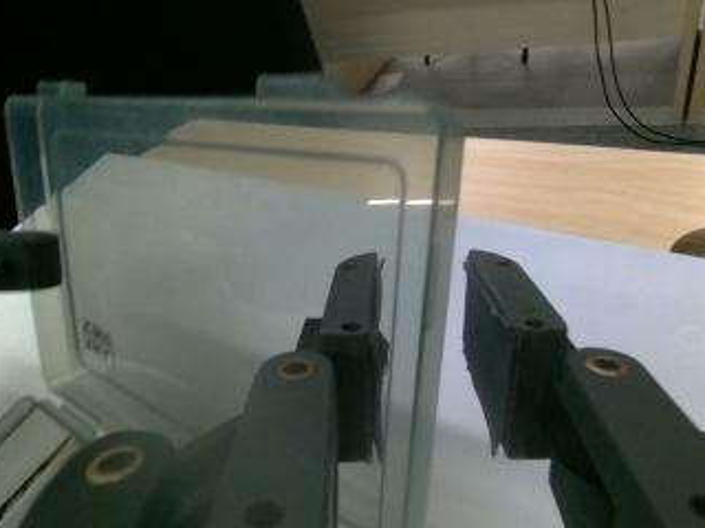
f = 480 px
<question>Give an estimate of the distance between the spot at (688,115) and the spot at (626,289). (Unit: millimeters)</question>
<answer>Straight line: 1356 mm.</answer>
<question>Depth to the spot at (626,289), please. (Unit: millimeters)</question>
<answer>The camera is 205 mm from the spot at (626,289).</answer>
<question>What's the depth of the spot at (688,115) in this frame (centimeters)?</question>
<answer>123.0 cm, roughly.</answer>
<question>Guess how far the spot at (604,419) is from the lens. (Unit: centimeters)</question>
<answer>Its depth is about 5.6 cm.</answer>
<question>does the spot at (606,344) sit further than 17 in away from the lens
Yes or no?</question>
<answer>No.</answer>
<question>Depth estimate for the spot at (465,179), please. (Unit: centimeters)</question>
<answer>Maybe 33.1 cm.</answer>
